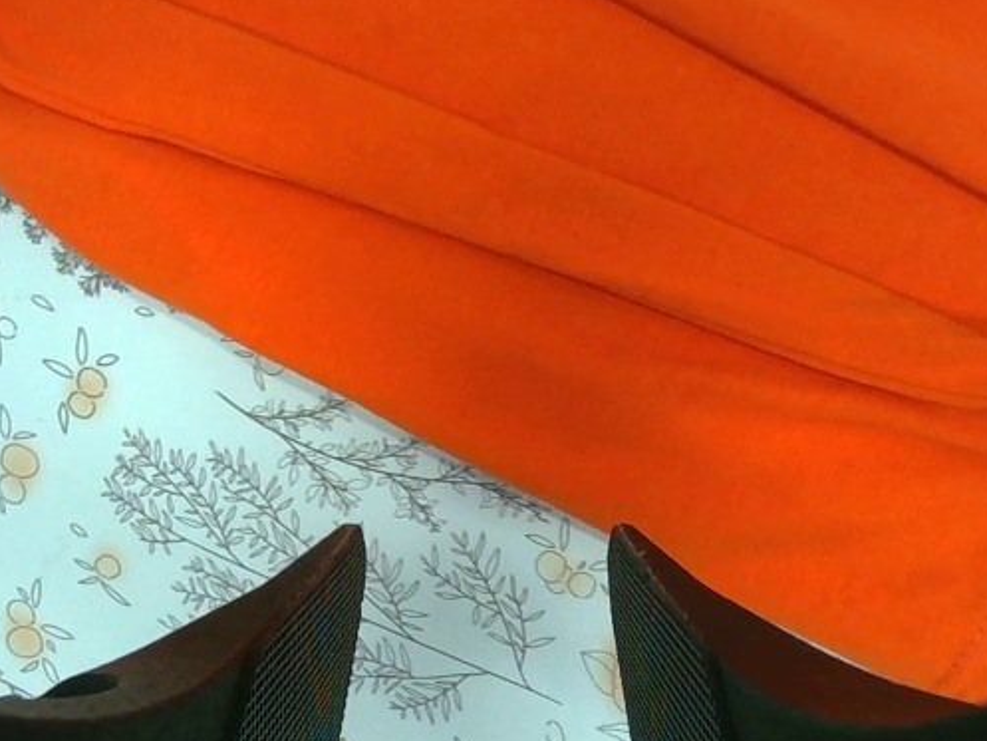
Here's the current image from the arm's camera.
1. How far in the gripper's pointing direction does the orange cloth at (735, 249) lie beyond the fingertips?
About 0.085 m
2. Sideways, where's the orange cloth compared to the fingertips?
Right: 0.064 m
